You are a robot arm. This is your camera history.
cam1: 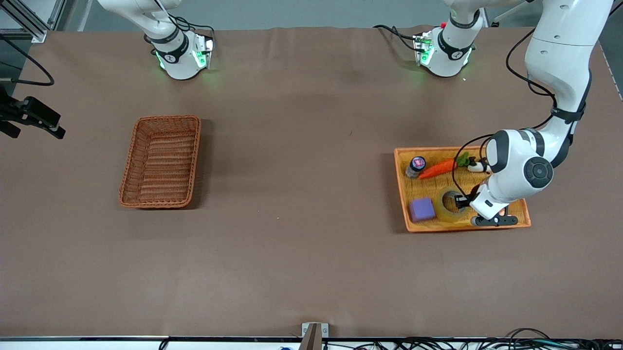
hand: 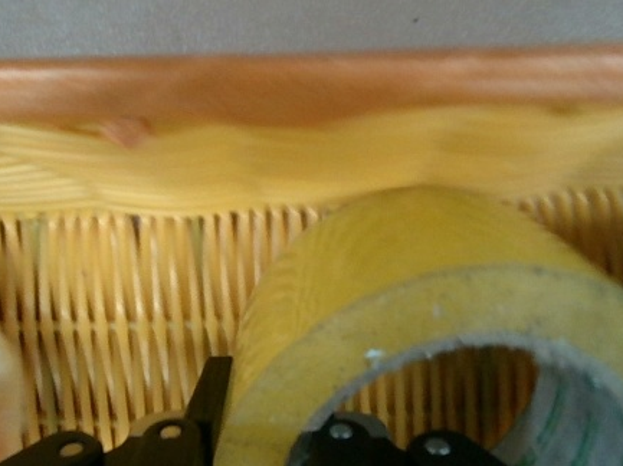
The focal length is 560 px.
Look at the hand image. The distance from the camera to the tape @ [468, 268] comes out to 0.106 meters.
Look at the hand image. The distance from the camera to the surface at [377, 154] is 0.143 meters.
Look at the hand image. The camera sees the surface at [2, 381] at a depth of 0.152 meters.
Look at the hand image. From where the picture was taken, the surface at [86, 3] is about 0.153 meters away.
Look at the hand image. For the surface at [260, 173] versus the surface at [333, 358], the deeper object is the surface at [260, 173].
